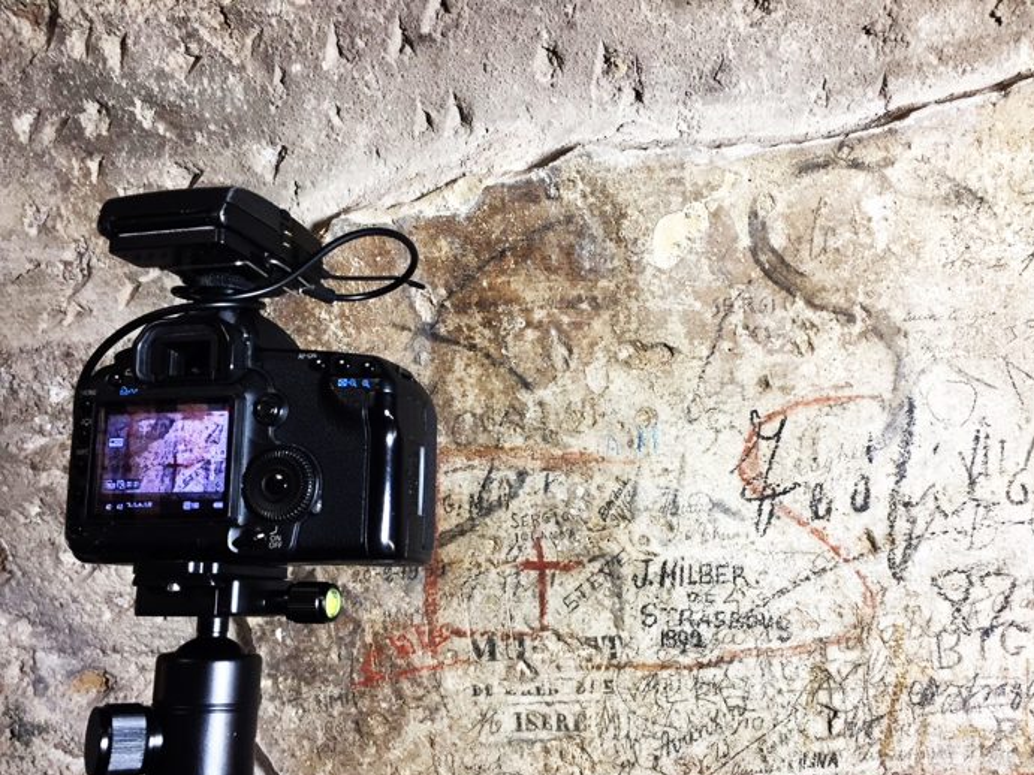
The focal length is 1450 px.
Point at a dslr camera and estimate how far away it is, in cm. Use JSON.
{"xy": [241, 410], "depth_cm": 63.3}
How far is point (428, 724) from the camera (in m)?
0.803
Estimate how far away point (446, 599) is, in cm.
80.6
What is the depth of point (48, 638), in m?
0.828
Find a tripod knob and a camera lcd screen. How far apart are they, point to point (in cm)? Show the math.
Tripod knob: at (118, 741), depth ≈ 59.7 cm
Camera lcd screen: at (163, 460), depth ≈ 63.3 cm
Difference in the image plane ≈ 11.6 cm
Depth difference = 63.3 − 59.7 = 3.6 cm
Total distance = √(difference in the image plane² + depth difference²) = √(11.6² + 3.6²) = 12.1 cm
